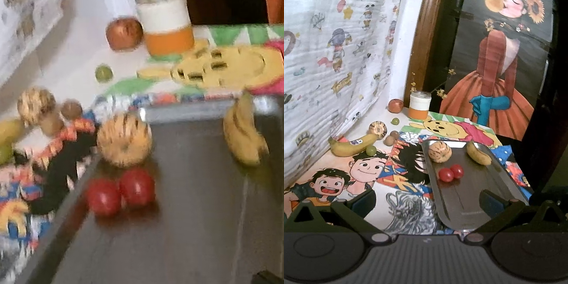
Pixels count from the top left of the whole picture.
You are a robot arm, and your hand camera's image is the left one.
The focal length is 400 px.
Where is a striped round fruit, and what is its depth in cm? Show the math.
Position in the image: (124, 138)
Edges: (97, 144), (151, 136)
Span in pixels = √((151 - 97)² + (144 - 136)²) = 55 px
Physical span ≈ 5.3 cm
Distance from the camera = focal length · physical span / span in pixels = 400 · 5.3 / 55 = 38.5 cm
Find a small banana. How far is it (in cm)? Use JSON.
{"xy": [244, 132], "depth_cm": 33.4}
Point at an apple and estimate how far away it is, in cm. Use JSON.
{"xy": [124, 32], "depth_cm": 67.0}
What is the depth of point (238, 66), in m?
0.537
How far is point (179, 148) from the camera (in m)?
0.397
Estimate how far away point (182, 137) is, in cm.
41.2
